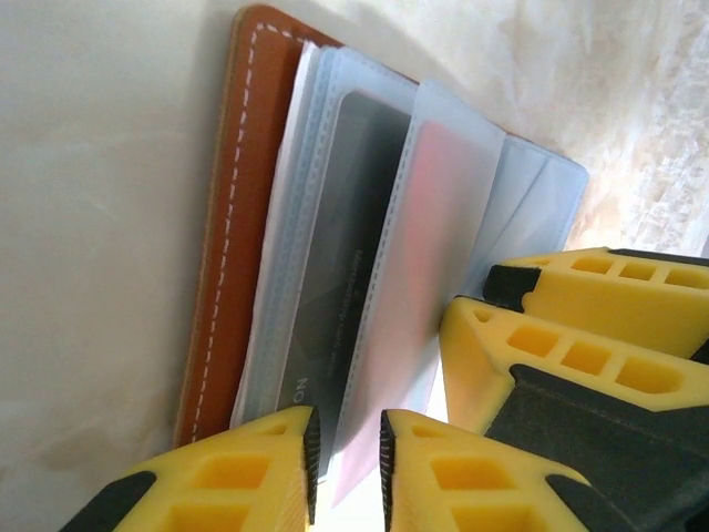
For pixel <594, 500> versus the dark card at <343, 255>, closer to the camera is pixel <594, 500>.
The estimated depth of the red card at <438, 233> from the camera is 104 millimeters.
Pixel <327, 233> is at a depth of 82 millimeters.
